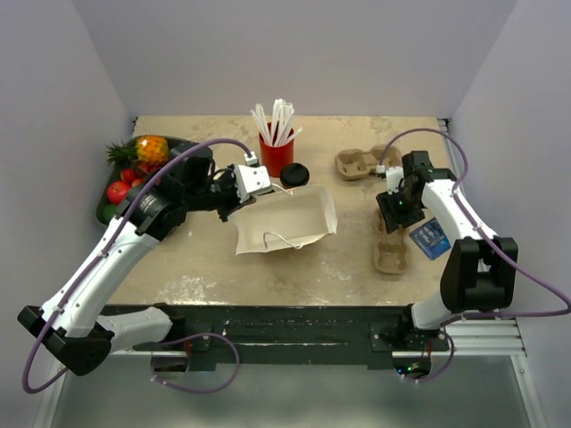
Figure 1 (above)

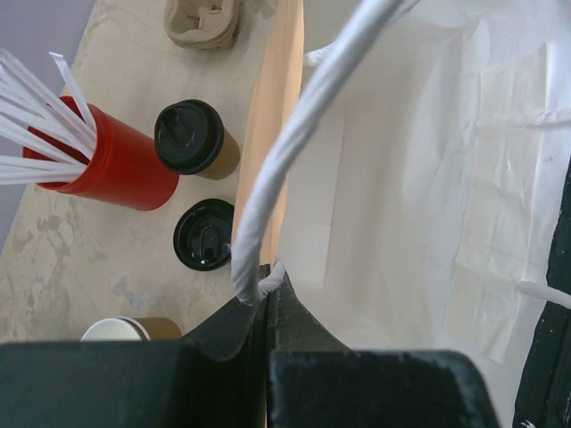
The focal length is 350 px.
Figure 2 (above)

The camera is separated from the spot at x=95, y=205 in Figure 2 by 538 mm.
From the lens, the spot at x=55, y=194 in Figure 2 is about 563 mm away.
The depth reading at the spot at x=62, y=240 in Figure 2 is 546 mm.
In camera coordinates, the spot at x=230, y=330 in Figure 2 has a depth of 80 mm.
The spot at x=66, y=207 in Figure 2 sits 553 mm from the camera.
